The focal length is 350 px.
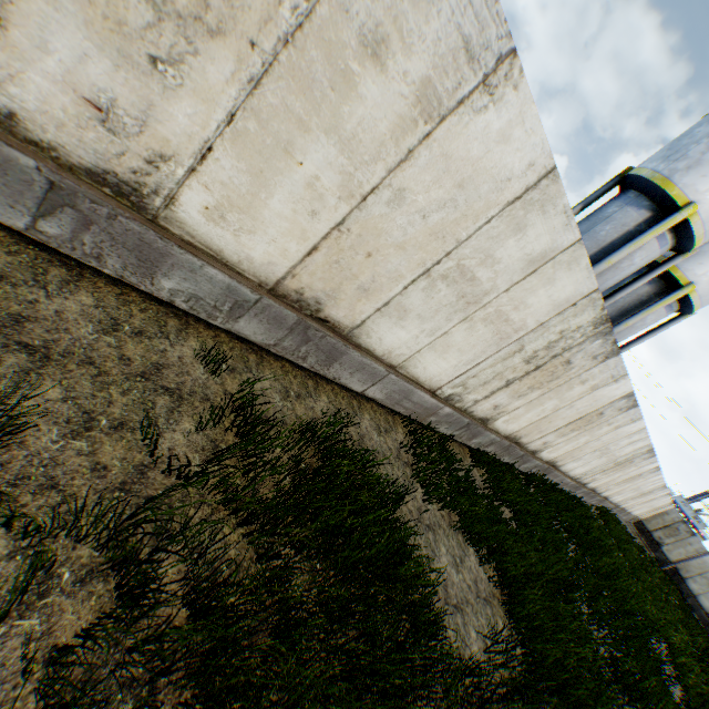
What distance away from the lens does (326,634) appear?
2.69 metres

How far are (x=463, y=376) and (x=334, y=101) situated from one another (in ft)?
15.1

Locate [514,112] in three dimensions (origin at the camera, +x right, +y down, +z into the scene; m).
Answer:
(1.37, -2.08, 3.04)

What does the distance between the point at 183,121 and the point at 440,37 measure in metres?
1.94

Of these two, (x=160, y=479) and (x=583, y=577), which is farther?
(x=583, y=577)

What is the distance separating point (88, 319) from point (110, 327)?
17 centimetres

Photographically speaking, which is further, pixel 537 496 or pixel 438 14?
pixel 537 496

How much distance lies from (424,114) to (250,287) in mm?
2231

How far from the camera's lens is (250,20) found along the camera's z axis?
225 cm

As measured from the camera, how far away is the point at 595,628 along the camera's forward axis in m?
7.54

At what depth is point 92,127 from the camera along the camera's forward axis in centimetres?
246

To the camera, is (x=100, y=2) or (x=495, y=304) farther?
(x=495, y=304)

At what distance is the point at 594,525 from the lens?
599 inches

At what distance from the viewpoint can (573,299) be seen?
5223 mm

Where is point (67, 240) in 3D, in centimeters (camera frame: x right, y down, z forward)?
(-238, -94, 294)

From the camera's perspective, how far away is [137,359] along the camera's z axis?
3143mm

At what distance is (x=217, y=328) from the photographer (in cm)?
421

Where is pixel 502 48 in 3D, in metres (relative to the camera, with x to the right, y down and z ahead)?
(1.11, -2.31, 2.67)

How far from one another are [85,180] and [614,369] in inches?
351

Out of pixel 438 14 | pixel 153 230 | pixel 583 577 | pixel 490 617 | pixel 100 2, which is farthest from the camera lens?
pixel 583 577

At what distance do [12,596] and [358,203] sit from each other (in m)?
3.42

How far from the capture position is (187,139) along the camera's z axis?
264cm

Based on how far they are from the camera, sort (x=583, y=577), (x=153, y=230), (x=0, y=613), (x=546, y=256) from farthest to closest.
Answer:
(x=583, y=577), (x=546, y=256), (x=153, y=230), (x=0, y=613)
